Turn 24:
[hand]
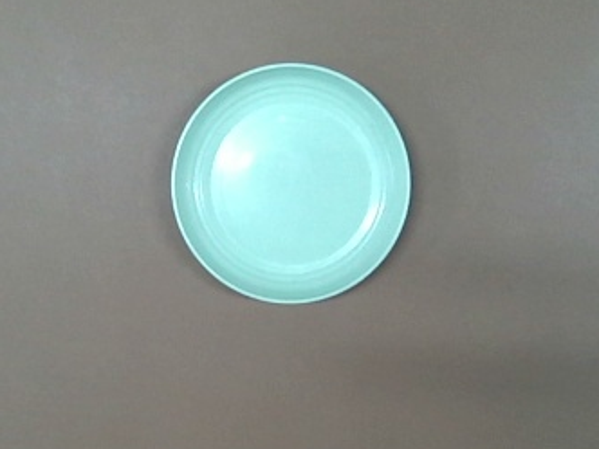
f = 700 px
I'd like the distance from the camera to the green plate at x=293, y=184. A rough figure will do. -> Roughly 610 mm.
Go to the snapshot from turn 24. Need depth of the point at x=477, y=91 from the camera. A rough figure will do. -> Roughly 612 mm.
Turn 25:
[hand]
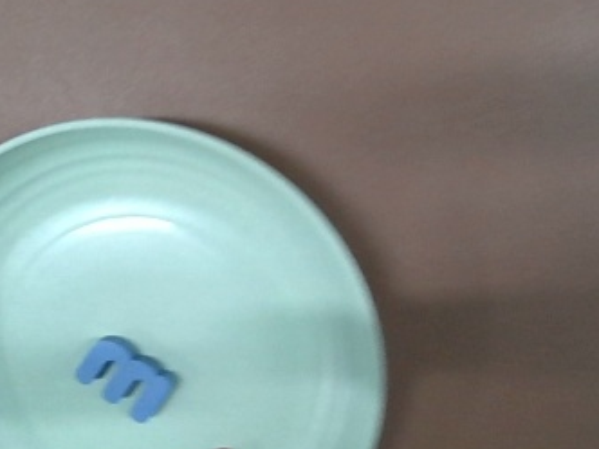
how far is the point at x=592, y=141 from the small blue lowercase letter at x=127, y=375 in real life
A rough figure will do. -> Roughly 205 mm.
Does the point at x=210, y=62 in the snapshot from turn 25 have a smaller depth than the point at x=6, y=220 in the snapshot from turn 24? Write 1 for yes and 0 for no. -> 1
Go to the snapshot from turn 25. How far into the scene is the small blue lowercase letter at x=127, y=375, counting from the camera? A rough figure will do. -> Roughly 282 mm.
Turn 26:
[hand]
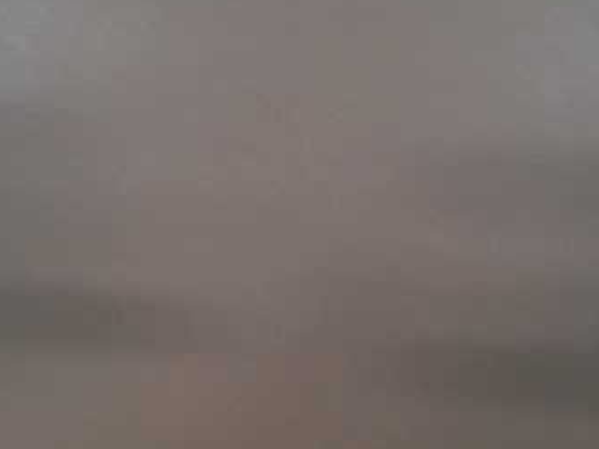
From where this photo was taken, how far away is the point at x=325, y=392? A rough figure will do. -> Roughly 348 mm.
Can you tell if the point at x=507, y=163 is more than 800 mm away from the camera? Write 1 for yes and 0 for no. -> 0
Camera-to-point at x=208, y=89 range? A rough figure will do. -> Roughly 321 mm.
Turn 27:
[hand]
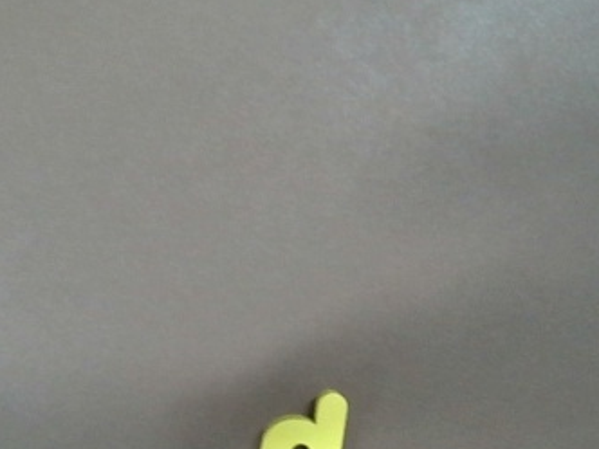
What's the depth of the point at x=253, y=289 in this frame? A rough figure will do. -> Roughly 210 mm.
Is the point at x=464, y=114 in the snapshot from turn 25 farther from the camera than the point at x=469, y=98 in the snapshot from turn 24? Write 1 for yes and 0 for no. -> 0
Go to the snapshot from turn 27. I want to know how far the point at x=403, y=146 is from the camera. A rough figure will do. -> Roughly 215 mm.
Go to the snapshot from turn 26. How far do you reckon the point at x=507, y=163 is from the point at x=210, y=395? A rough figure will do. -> Roughly 182 mm.
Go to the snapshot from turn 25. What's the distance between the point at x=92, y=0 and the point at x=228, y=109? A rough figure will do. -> Roughly 66 mm.
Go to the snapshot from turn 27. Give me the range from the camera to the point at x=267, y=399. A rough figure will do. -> Roughly 210 mm.
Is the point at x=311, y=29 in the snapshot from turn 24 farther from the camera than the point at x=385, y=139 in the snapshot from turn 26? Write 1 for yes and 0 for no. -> 1
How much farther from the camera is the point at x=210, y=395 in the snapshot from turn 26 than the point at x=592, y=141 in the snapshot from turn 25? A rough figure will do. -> 76 mm.
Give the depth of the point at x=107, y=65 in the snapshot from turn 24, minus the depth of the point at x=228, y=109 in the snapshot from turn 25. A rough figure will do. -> 331 mm.
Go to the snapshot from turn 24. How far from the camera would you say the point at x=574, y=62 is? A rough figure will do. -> Roughly 612 mm.
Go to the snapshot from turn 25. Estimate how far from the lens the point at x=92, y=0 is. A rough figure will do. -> Roughly 272 mm.
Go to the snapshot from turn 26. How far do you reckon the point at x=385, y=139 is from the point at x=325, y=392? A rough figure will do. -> Roughly 127 mm.
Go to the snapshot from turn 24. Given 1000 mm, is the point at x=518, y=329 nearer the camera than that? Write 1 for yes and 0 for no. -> 1
